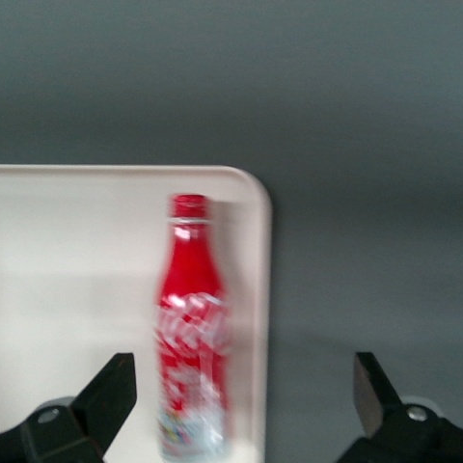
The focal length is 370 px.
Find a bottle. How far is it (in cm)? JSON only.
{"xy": [192, 318], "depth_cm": 25.4}
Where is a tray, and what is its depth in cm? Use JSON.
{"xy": [48, 289], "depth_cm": 31.3}
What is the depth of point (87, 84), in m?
0.311
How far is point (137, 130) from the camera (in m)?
0.308
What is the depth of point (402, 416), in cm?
9.4
